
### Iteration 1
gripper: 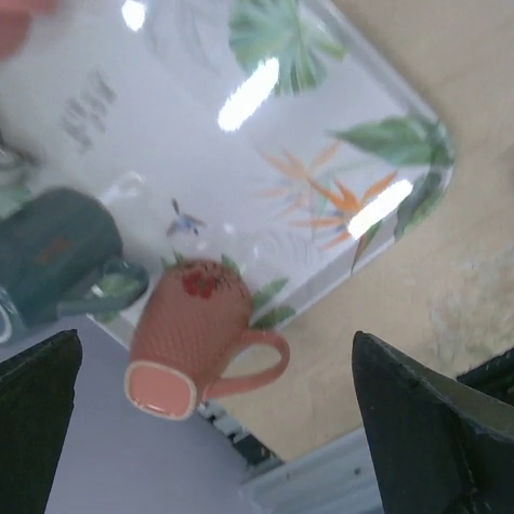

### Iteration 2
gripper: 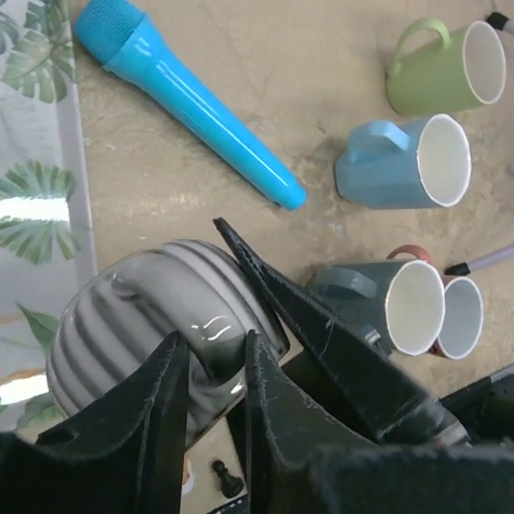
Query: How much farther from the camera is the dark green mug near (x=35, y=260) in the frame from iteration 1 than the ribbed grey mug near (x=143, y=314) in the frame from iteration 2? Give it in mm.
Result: 133
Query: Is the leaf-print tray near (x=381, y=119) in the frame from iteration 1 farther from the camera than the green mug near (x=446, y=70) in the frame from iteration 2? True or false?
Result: false
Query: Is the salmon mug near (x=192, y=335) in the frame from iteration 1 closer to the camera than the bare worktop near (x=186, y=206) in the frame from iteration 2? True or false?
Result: true
